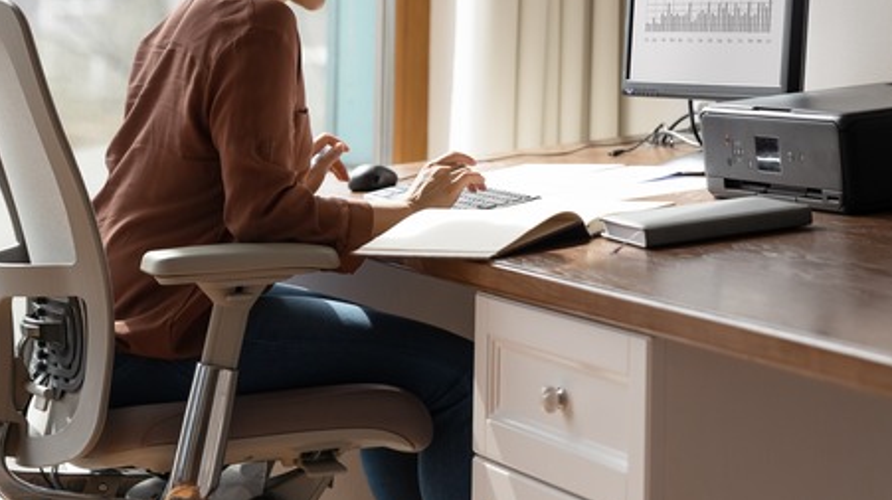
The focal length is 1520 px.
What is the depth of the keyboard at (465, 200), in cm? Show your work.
Opposite edges: (367, 193), (534, 201)
Real span ≈ 21.0 cm
Span in pixels = sqrt((534 - 367)^2 + (201 - 193)^2) = 167 px
Depth = focal length * real span / span in pixels = 1520 * 21.0 / 167 = 191.1 cm
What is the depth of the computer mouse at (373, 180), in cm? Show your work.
Opposite edges: (347, 184), (397, 173)
Real span ≈ 7.1 cm
Span in pixels = sqrt((397 - 347)^2 + (184 - 173)^2) = 51 px
Depth = focal length * real span / span in pixels = 1520 * 7.1 / 51 = 211.6 cm
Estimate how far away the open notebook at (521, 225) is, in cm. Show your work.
Opposite edges: (392, 227), (651, 206)
Real span ≈ 27.4 cm
Span in pixels = sqrt((651 - 392)^2 + (227 - 206)^2) = 260 px
Depth = focal length * real span / span in pixels = 1520 * 27.4 / 260 = 160.2 cm
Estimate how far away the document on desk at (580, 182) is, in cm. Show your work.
Opposite edges: (487, 180), (705, 180)
Real span ≈ 30.3 cm
Span in pixels = 705 - 487 = 218 px
Depth = focal length * real span / span in pixels = 1520 * 30.3 / 218 = 211.3 cm
